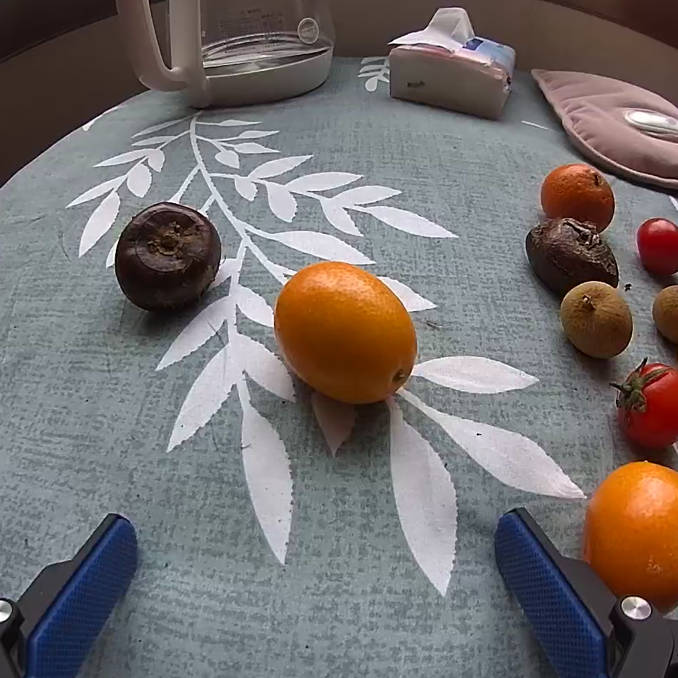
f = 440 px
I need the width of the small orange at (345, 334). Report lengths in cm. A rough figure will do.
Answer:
4 centimetres
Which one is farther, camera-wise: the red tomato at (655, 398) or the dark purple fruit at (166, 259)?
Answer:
The dark purple fruit
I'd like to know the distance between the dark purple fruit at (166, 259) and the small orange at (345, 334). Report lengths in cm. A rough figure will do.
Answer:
8 centimetres
